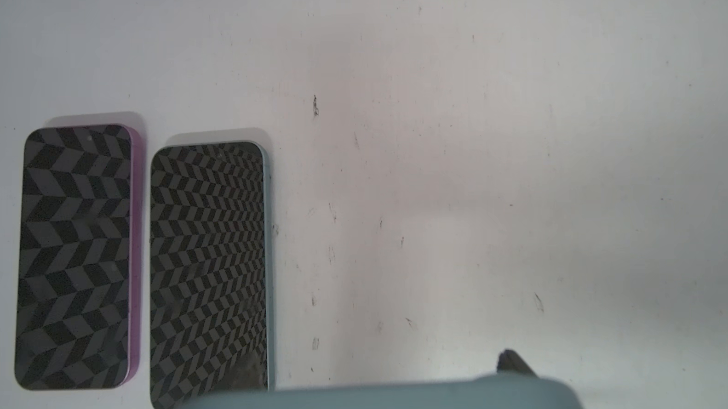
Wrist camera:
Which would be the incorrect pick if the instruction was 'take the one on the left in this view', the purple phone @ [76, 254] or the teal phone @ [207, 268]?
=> the teal phone
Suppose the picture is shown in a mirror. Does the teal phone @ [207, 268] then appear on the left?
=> no
